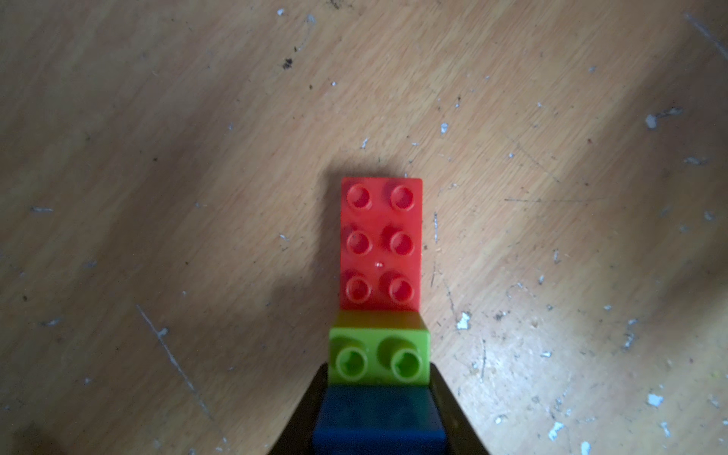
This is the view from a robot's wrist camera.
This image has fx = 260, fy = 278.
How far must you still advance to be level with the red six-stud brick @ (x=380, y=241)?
0.022 m.
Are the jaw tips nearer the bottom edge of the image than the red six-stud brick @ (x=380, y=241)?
Yes.
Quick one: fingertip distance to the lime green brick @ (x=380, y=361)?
0.020 m.
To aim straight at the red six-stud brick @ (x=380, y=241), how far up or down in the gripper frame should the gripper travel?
Up by 0.041 m.
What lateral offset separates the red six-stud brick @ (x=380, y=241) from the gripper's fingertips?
Right by 0.003 m.
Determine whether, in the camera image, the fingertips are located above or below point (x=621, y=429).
Above.
